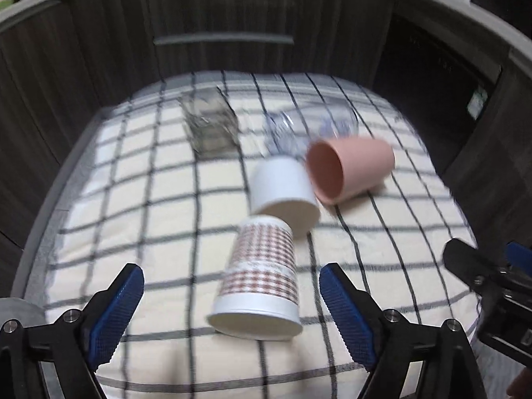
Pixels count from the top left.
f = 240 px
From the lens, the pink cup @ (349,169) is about 0.227 m away.
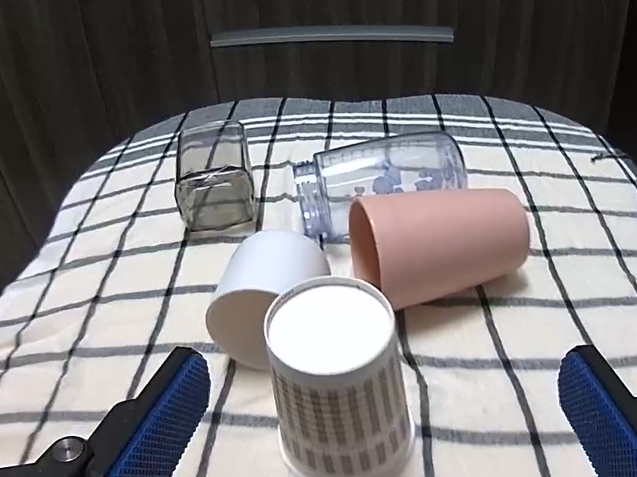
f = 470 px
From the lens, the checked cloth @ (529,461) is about 0.214 m away.
